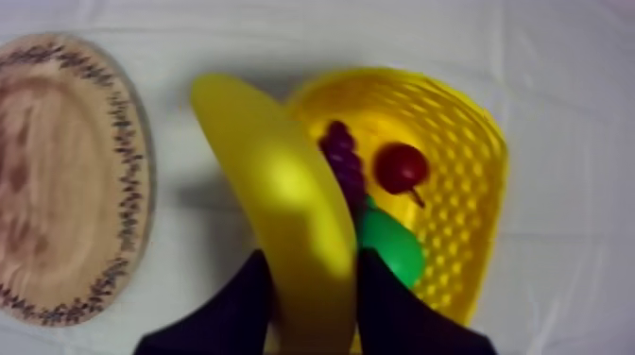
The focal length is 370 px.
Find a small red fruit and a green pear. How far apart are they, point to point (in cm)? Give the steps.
Small red fruit: pixel (401, 167), depth ≈ 31.1 cm
Green pear: pixel (389, 245), depth ≈ 29.6 cm
Gap in the image plane ≈ 6.5 cm
Depth gap = 31.1 - 29.6 = 1.5 cm
Total distance = √(gap in the image plane² + depth gap²) = √(6.5² + 1.5²) = 6.7 cm
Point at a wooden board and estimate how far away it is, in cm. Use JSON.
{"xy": [65, 170], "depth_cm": 28.7}
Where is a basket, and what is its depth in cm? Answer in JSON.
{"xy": [462, 142], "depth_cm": 30.0}
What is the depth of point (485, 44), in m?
0.357
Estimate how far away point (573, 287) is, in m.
0.405
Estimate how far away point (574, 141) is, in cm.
38.8
